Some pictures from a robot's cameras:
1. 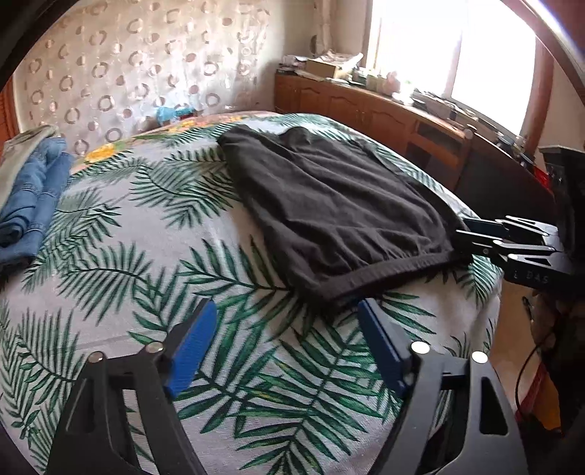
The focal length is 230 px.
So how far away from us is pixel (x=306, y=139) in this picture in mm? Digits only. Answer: 288
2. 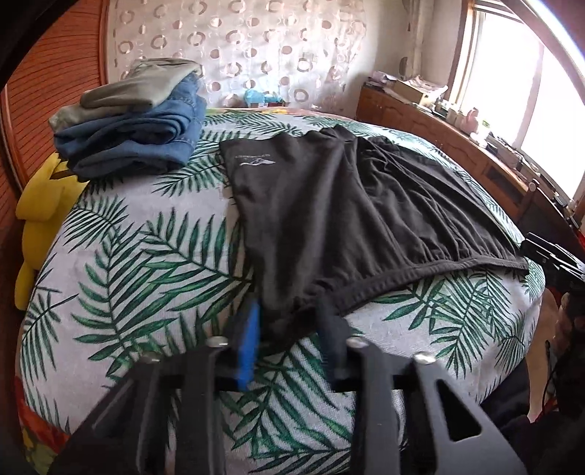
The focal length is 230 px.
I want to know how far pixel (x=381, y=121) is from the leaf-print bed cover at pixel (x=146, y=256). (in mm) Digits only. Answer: 2084
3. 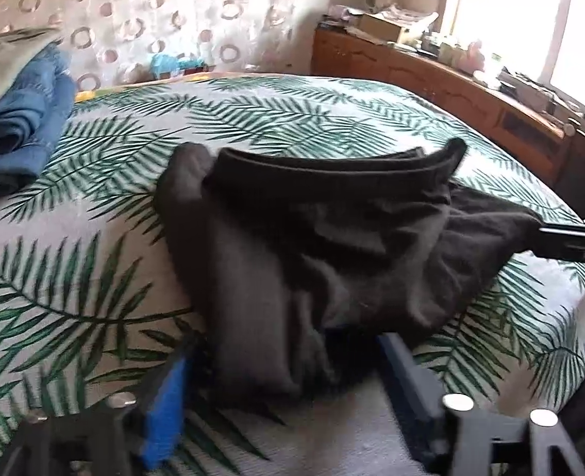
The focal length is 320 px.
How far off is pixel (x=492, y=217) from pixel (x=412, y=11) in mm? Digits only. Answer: 2146
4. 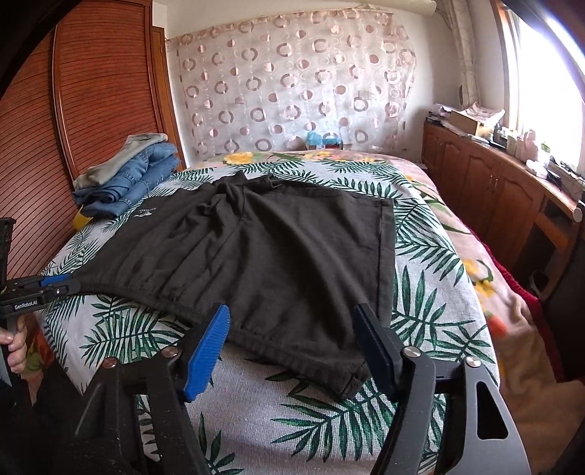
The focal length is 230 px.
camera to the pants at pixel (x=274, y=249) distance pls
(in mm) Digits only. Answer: 236
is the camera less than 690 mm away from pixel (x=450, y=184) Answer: no
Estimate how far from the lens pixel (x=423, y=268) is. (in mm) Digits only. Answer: 200
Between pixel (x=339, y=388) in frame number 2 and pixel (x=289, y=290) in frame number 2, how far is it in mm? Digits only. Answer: 70
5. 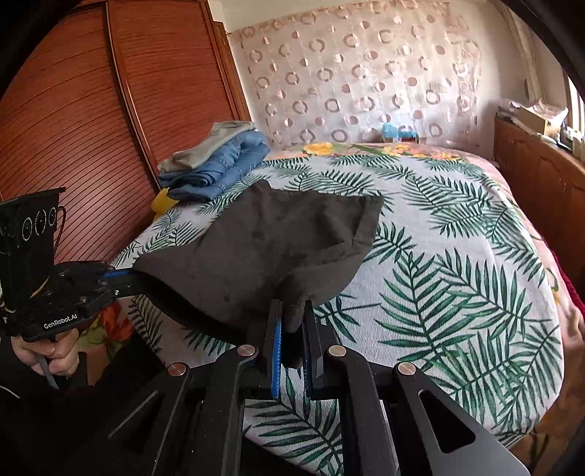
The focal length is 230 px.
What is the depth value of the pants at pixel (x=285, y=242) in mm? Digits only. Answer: 241
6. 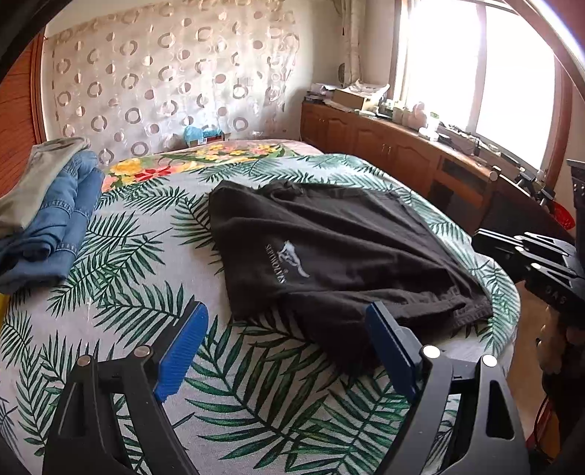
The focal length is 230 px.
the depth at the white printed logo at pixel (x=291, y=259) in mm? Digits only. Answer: 193
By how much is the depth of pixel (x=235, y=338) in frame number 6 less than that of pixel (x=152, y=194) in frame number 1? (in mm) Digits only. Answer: 60
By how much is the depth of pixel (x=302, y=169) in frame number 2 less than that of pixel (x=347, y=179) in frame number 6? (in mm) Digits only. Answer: 152
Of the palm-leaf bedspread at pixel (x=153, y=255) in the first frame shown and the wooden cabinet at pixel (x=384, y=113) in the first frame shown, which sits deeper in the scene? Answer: wooden cabinet
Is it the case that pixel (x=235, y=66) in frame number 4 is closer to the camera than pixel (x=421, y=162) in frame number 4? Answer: yes
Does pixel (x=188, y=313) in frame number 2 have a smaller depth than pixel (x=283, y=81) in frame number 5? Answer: yes
